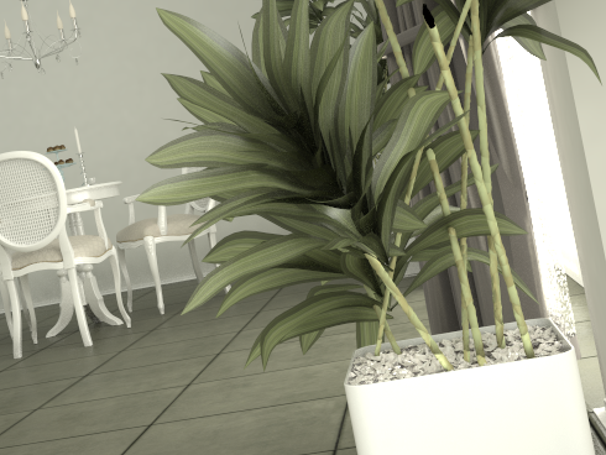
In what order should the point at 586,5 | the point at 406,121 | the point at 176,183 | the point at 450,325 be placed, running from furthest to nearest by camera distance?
the point at 450,325, the point at 586,5, the point at 406,121, the point at 176,183

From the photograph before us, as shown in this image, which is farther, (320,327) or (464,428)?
(320,327)

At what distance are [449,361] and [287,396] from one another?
171 centimetres

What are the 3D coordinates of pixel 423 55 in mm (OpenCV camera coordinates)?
(223, -322, 2045)

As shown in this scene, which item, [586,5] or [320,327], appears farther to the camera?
[586,5]

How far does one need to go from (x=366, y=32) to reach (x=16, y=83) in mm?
7670

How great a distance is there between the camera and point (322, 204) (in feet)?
5.08

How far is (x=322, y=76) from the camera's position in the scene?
1.57m

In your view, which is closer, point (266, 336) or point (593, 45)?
point (266, 336)

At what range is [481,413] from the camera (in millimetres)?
1576

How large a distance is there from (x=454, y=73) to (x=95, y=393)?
2.14 meters

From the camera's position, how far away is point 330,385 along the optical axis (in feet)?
11.4

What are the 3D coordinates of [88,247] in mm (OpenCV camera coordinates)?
(-1141, 109, 5746)

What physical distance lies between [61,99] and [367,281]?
736 centimetres

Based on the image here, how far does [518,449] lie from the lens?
1.57 meters

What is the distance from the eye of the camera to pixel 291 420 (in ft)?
10.0

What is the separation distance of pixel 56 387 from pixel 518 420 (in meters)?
3.16

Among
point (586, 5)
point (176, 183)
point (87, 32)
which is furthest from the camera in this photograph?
point (87, 32)

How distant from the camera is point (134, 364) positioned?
15.3ft

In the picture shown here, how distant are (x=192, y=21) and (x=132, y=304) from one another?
6103 mm

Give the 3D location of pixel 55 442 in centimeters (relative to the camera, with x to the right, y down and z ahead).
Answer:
(-76, 66, 334)

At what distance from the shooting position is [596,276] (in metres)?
2.33

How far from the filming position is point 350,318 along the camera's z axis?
1.89m
